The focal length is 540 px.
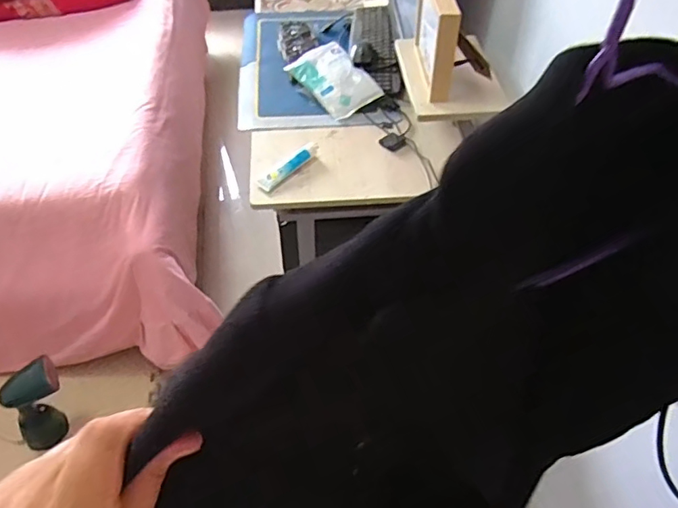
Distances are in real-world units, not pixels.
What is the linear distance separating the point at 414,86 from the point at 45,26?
5.164 ft

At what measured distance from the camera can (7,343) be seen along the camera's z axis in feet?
5.023

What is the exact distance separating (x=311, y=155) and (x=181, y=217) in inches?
24.61

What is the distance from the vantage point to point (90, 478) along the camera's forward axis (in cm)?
20.9

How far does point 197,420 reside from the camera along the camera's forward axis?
0.239 metres

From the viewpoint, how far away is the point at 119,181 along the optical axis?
1.394 m

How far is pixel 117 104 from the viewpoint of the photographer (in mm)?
1627

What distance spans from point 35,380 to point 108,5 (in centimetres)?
144.1

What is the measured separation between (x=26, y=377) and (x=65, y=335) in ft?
0.628

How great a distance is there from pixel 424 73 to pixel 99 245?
2.992 feet

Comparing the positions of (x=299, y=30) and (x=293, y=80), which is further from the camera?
(x=299, y=30)

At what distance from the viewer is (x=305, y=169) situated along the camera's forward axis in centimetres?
120.8

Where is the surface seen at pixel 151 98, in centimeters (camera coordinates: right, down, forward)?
(-57.8, -47.9, 166.8)

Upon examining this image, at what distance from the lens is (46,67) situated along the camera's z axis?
1.803 meters

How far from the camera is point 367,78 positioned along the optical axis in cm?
140.5

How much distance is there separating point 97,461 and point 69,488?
0.49 inches

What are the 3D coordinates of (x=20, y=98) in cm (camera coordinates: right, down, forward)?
(-99.3, -48.6, 169.3)

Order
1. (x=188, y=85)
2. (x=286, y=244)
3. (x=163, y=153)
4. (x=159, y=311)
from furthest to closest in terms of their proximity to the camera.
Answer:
(x=188, y=85)
(x=163, y=153)
(x=159, y=311)
(x=286, y=244)

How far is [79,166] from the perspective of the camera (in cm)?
144.8

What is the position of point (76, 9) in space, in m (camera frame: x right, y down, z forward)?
(-0.983, -0.916, 2.030)

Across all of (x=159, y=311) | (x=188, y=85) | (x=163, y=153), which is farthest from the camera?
(x=188, y=85)

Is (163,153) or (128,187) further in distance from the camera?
(163,153)
